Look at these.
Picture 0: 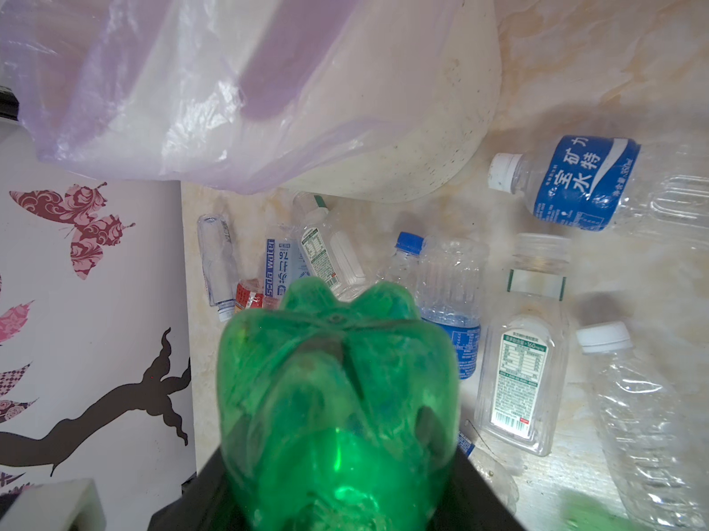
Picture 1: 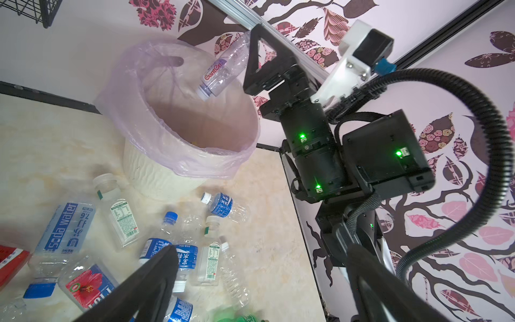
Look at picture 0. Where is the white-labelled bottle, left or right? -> right
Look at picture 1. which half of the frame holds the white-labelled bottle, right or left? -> left
